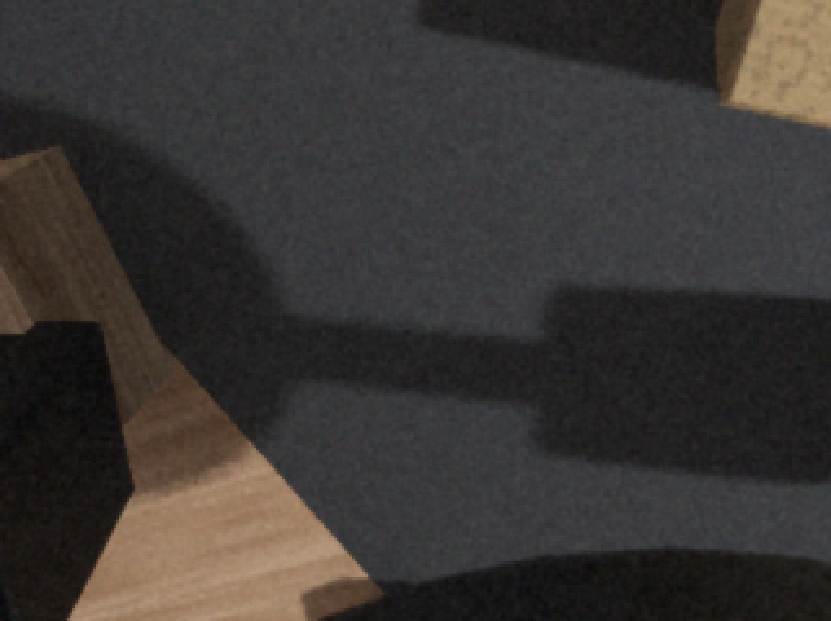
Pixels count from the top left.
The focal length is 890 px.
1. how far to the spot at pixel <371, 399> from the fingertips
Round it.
4cm
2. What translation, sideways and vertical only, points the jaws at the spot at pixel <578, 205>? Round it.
0cm to the right; 2cm up
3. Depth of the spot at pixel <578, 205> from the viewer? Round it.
12cm
